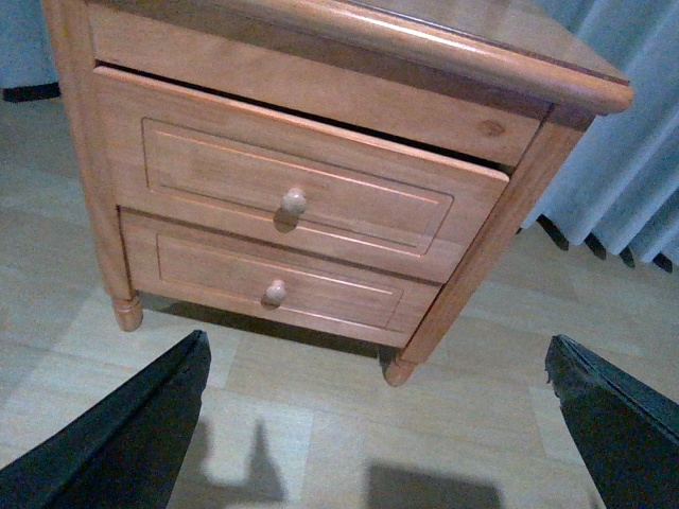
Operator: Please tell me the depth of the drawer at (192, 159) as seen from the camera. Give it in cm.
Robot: 38.1 cm
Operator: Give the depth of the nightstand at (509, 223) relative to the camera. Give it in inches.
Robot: 15.7 in
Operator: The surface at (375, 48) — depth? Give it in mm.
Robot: 302 mm
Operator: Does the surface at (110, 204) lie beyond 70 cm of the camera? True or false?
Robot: false
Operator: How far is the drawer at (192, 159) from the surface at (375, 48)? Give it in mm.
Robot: 187 mm
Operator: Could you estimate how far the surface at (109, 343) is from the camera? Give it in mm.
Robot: 592 mm
